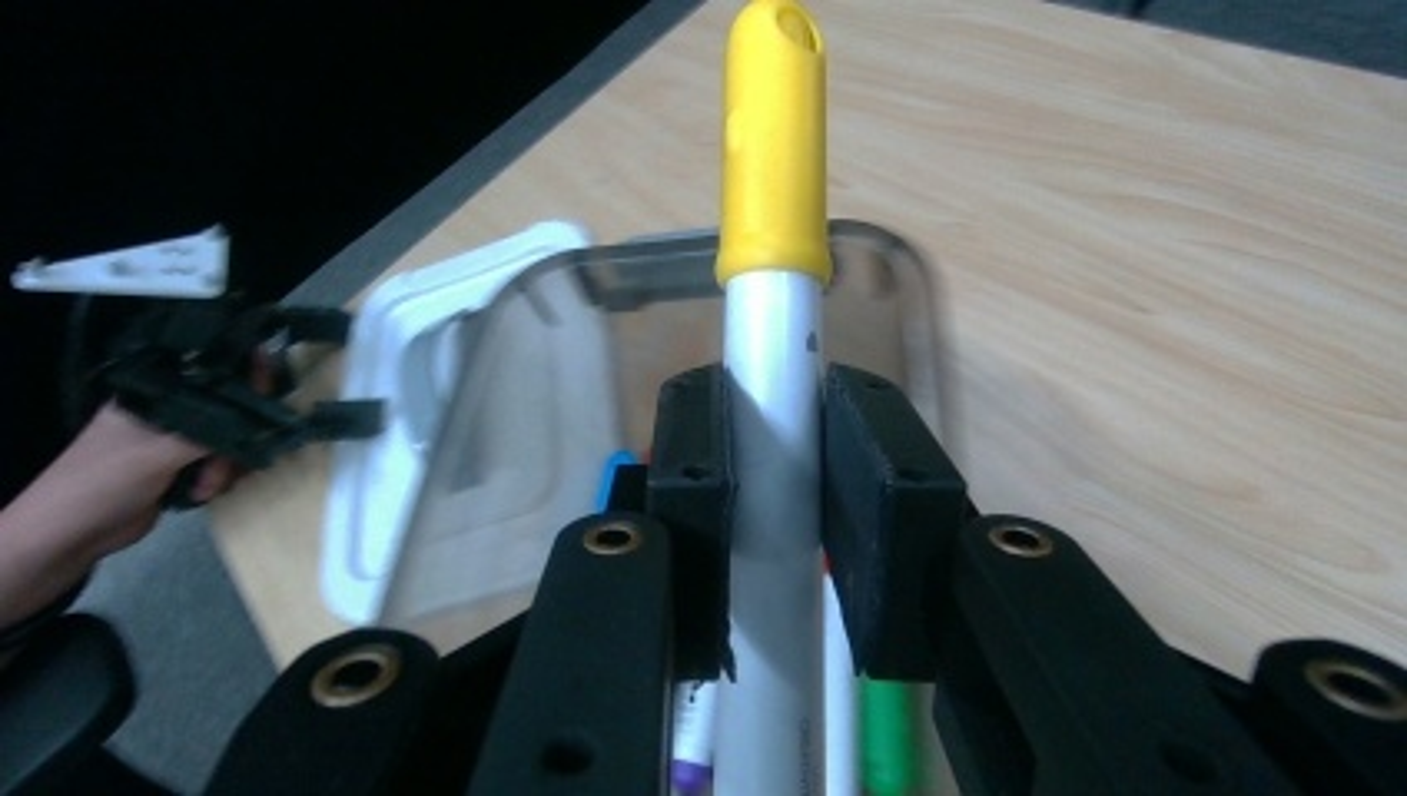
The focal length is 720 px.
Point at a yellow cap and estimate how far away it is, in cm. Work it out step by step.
Pixel: (771, 150)
Edge pixels: (725, 142), (824, 142)
Size in the image = 824 - 725 = 99 px
True size: about 1.6 cm
Distance = focal length * true size / size in the image = 720 * 1.6 / 99 = 11.6 cm
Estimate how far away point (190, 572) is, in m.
1.246
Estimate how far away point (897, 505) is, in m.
0.075
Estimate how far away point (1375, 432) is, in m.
0.282
